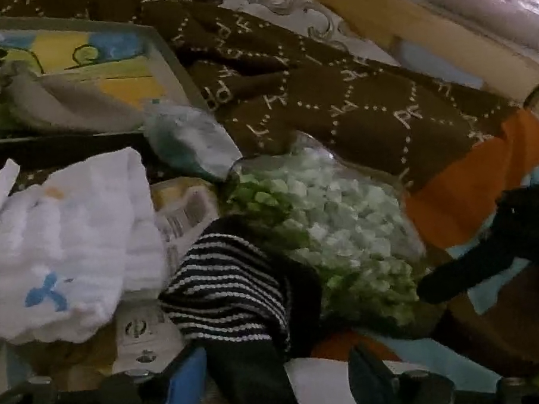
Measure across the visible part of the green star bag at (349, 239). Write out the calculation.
True span ~ 16.1 cm
Edges: (268, 155), (433, 327)
Apparent span = sqrt((433 - 268)**2 + (327 - 155)**2) = 238 px
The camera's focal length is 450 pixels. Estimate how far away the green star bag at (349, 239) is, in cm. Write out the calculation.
Depth = focal length * true span / apparent span = 450 * 16.1 / 238 = 30.4 cm
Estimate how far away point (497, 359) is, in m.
0.268
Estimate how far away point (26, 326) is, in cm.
15.5
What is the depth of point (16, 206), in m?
0.187
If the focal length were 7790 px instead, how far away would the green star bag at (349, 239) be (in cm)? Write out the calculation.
Depth = focal length * true span / apparent span = 7790 * 16.1 / 238 = 527.0 cm
